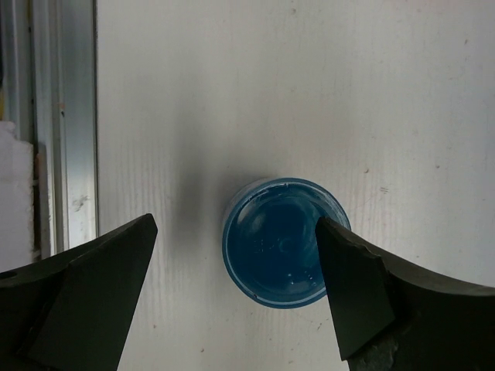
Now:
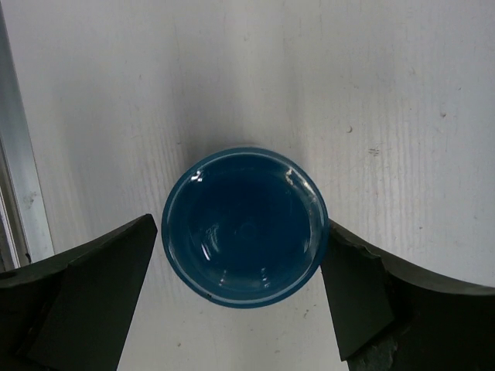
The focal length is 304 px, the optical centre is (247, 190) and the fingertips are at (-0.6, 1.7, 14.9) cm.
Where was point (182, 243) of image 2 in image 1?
[235, 251]
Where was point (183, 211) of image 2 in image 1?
[239, 225]
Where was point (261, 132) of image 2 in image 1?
[295, 166]
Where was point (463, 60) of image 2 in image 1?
[453, 127]
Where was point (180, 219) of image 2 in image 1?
[236, 232]
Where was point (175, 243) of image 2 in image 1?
[230, 250]
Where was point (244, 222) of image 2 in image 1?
[285, 237]
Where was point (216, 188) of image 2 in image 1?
[264, 210]
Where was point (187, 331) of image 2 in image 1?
[211, 338]
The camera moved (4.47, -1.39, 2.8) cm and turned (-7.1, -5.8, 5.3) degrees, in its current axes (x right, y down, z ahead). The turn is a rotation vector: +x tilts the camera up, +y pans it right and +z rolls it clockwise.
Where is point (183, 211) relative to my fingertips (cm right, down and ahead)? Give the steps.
Match in image 1: (239, 225)
Lens distortion: small
With the camera's turn undone = (239, 225) rotated by (7.1, 5.8, -5.3) degrees = (271, 186)
Parallax in x = 271 - 183 = 88 px
Pixels from centre = 271 - 247 = 24 px
Depth = (focal length · move right - pixels from centre · move ahead) / parallax = (304 · 4.47 - 24 · 2.8) / 88 = (1358.88 - 67.2) / 88 = 1291.68 / 88 = 14.7 cm
Right of the camera = (x - centre x) · depth / focal length = (183 - 247) · 14.7 / 304 = -3.1 cm
Down from the camera = (y - centre y) · depth / focal length = (211 - 190) · 14.7 / 304 = 1.0 cm
Offset = (right, down, depth) - fingertips = (-3.1, 1.0, 14.7) - (-0.6, 1.7, 14.9) = (-2.5, -0.7, -0.2) cm
Between the fingers? maybe
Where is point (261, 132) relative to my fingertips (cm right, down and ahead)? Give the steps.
Match in image 1: (295, 166)
Lens distortion: small
With the camera's turn undone = (295, 166) rotated by (7.1, 5.8, -5.3) degrees = (324, 121)
Parallax in x = 324 - 261 = 63 px
Pixels from centre = 324 - 247 = 77 px
Depth = (focal length · move right - pixels from centre · move ahead) / parallax = (304 · 4.47 - 77 · 2.8) / 63 = (1358.88 - 215.6) / 63 = 1143.28 / 63 = 18.1 cm
Right of the camera = (x - centre x) · depth / focal length = (261 - 247) · 18.1 / 304 = 0.8 cm
Down from the camera = (y - centre y) · depth / focal length = (132 - 190) · 18.1 / 304 = -3.5 cm
Offset = (right, down, depth) - fingertips = (0.8, -3.5, 18.1) - (-0.6, 1.7, 14.9) = (1.4, -5.2, 3.2) cm
Between the fingers? no
